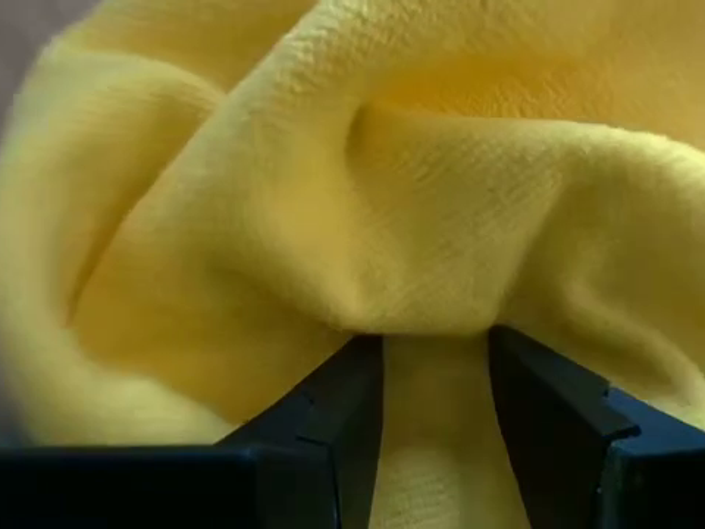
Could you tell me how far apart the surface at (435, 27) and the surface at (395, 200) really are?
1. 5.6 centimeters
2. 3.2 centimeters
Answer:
2. 3.2 centimeters
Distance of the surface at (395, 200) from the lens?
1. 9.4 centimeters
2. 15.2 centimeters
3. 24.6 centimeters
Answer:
1. 9.4 centimeters
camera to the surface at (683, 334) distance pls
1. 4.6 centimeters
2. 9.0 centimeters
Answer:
2. 9.0 centimeters
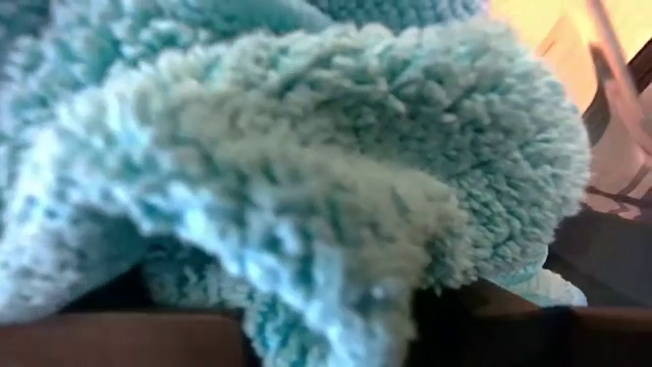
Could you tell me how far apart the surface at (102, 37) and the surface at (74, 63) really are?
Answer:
0.8 centimeters
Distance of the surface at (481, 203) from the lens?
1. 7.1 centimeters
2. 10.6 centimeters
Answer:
1. 7.1 centimeters
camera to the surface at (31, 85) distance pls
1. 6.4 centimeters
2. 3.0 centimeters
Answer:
1. 6.4 centimeters
